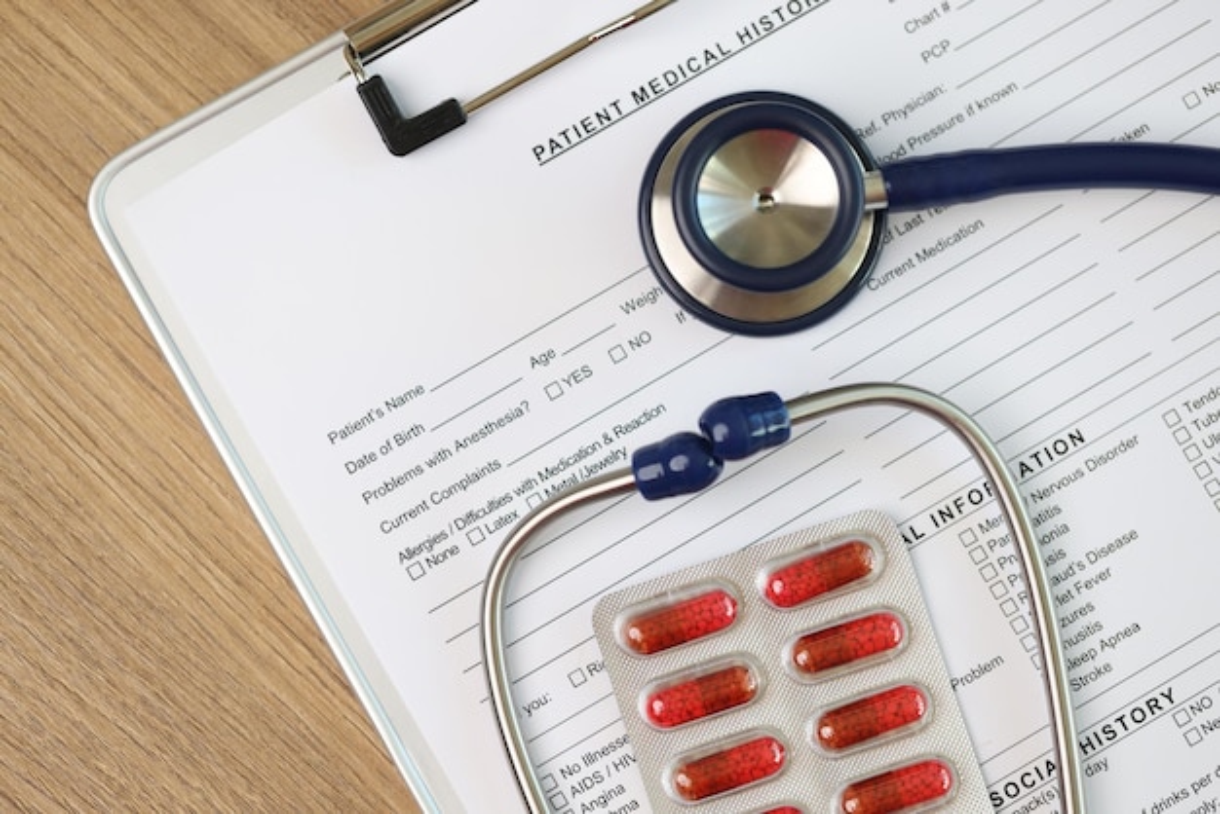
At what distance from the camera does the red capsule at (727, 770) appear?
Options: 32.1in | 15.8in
15.8in
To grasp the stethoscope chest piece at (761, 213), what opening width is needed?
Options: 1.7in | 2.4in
1.7in
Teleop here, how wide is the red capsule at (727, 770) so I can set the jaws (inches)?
0.3in
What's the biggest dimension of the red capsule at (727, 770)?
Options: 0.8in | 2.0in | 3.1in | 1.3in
0.8in
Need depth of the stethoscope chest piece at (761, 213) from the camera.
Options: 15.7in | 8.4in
15.7in
